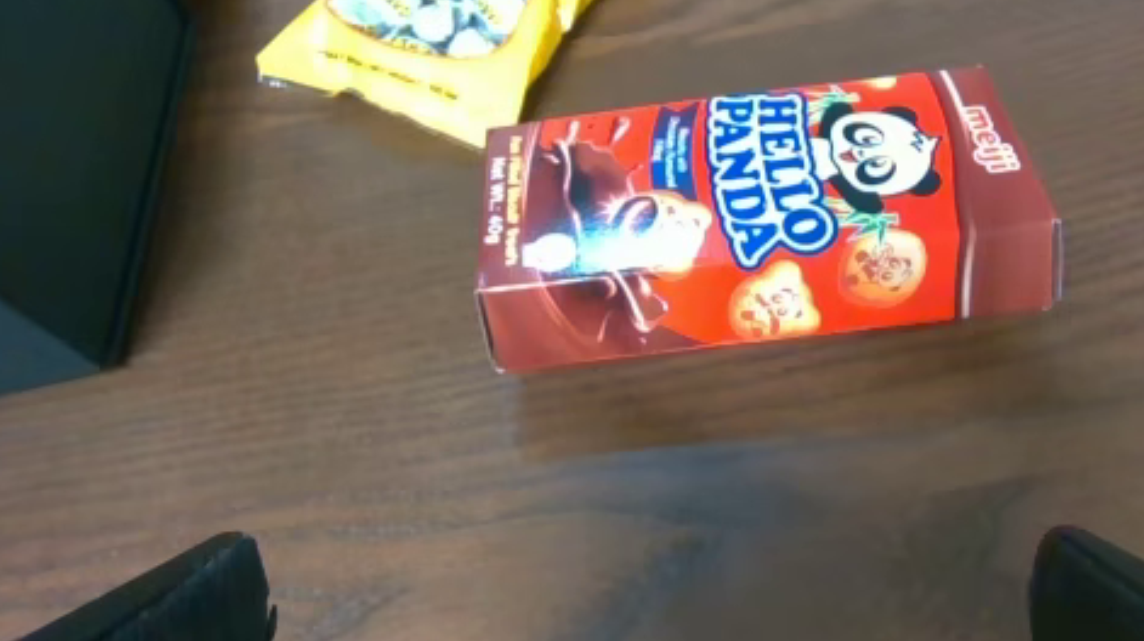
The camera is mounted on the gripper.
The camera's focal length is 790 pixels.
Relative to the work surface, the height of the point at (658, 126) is 41mm.
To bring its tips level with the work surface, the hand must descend 96mm.
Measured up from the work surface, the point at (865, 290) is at 31mm.
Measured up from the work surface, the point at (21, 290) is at 39mm.
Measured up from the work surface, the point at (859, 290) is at 32mm.
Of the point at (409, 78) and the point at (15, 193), the point at (15, 193) is higher.
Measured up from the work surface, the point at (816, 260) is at 40mm.
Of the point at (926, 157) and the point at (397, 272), the point at (926, 157) is higher.
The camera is 194mm above the work surface.
